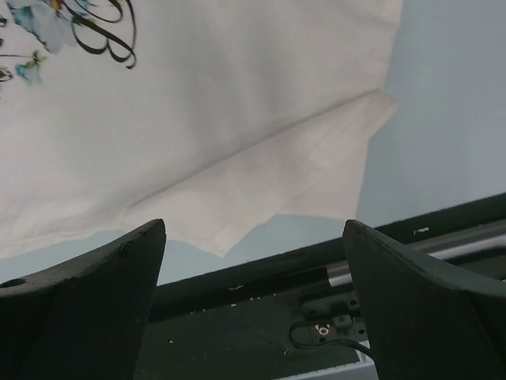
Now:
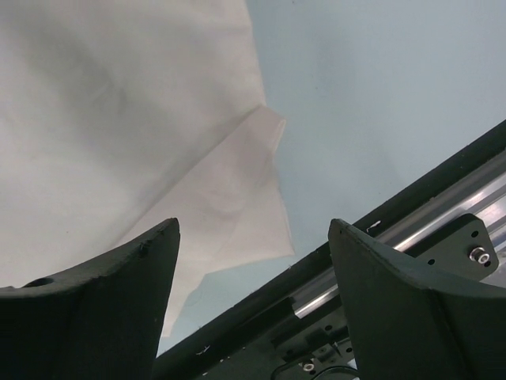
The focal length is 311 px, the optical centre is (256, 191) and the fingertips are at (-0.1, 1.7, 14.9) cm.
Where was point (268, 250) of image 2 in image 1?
[334, 210]
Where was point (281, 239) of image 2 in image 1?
[349, 204]
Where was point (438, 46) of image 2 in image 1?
out of view
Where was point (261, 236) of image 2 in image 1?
[335, 195]
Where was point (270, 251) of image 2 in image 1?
[336, 211]
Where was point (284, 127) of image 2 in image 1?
[394, 110]
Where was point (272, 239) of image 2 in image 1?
[340, 202]
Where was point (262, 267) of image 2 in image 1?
[326, 222]
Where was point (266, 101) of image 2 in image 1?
[386, 86]
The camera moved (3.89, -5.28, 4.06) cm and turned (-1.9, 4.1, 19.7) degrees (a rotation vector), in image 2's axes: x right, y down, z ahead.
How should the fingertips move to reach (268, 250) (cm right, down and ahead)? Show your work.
In image 1: (334, 210)
Lens distortion: small
Without the rotation = (334, 210) rotated by (1.9, -4.1, -19.7) degrees = (311, 176)
Shift in y = 176 − 250 = -74 px
Pixels from centre = 176 − 191 = -15 px
Depth = (focal length × move down − pixels from centre × move ahead) ÷ shift = (311 × (-5.28) − (-15) × 4.06) ÷ (-74) = (-1642.08 − (-60.9)) ÷ (-74) = -1581.18 ÷ (-74) = 21.4 cm
Right of the camera = (x − centre x) × depth ÷ focal length = (268 − 256) × 21.4 ÷ 311 = 0.8 cm
Down from the camera = (y − centre y) × depth ÷ focal length = (250 − 191) × 21.4 ÷ 311 = 4.1 cm
From the fingertips = (right, down, depth) − fingertips = (0.8, 4.1, 21.4) − (-0.1, 1.7, 14.9) = (0.9, 2.4, 6.5) cm
Between the fingers? no
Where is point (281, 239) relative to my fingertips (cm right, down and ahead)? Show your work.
In image 1: (349, 204)
Lens distortion: small
Without the rotation = (349, 204) rotated by (1.9, -4.1, -19.7) degrees = (323, 166)
Shift in y = 166 − 239 = -73 px
Pixels from centre = 166 − 191 = -25 px
Depth = (focal length × move down − pixels from centre × move ahead) ÷ shift = (311 × (-5.28) − (-25) × 4.06) ÷ (-73) = (-1642.08 − (-101.5)) ÷ (-73) = -1540.58 ÷ (-73) = 21.1 cm
Right of the camera = (x − centre x) × depth ÷ focal length = (281 − 256) × 21.1 ÷ 311 = 1.7 cm
Down from the camera = (y − centre y) × depth ÷ focal length = (239 − 191) × 21.1 ÷ 311 = 3.3 cm
From the fingertips = (right, down, depth) − fingertips = (1.7, 3.3, 21.1) − (-0.1, 1.7, 14.9) = (1.8, 1.6, 6.2) cm
Between the fingers? no
